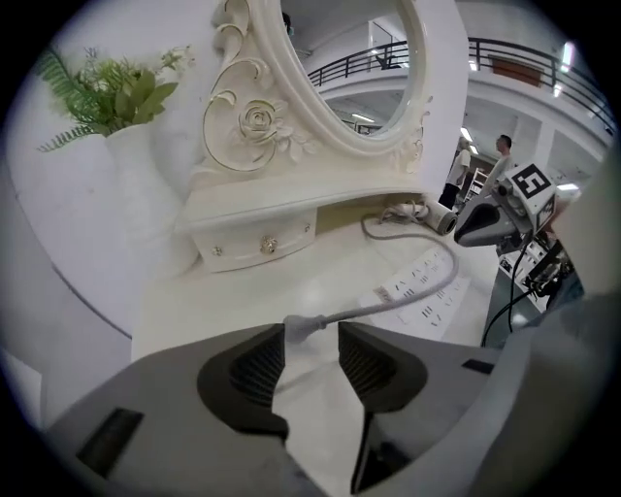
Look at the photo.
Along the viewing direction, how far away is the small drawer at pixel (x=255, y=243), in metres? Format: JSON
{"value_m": 0.172}
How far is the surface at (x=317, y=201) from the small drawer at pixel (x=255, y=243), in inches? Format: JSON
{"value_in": 3.7}
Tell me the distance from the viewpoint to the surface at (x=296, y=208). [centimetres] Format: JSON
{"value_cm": 16.9}
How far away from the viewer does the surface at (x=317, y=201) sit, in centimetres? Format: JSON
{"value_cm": 18.2}
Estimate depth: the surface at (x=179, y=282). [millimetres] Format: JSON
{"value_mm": 165}
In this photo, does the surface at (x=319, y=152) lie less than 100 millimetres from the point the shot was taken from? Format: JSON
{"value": false}
